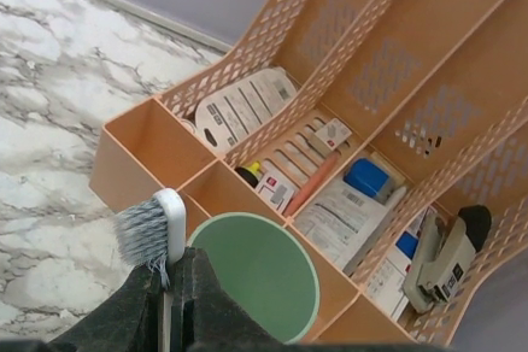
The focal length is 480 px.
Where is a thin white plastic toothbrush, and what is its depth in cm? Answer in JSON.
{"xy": [150, 228], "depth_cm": 11.5}
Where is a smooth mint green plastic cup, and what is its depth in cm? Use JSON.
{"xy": [264, 270], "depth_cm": 32.6}
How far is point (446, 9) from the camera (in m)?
0.462
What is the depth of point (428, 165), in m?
0.557
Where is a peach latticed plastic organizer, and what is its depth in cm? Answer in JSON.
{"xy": [420, 25], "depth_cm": 48.6}
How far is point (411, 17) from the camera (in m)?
0.487
